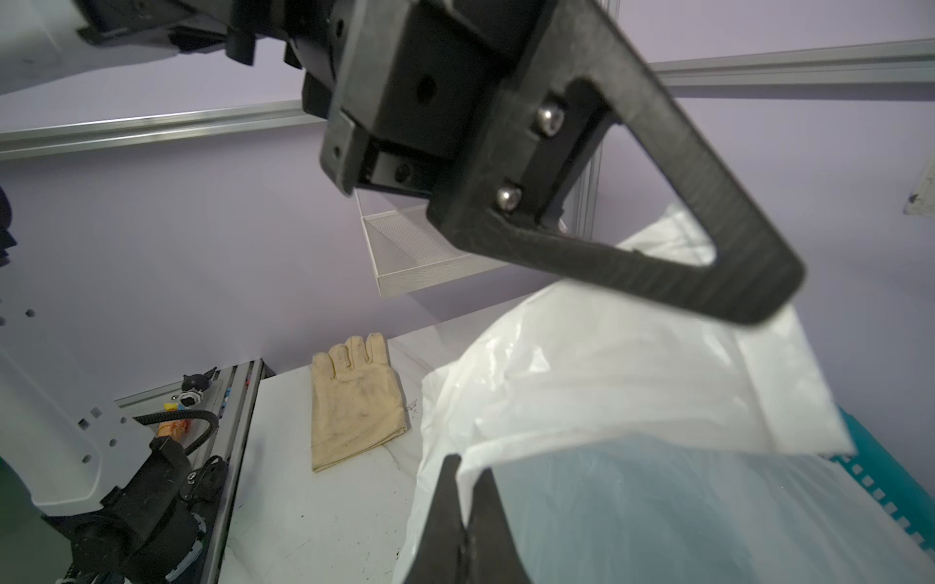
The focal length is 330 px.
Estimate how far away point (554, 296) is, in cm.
9.9
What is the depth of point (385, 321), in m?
0.69
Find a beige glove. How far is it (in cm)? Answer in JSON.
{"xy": [354, 400], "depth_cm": 52.3}
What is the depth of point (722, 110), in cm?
44.6
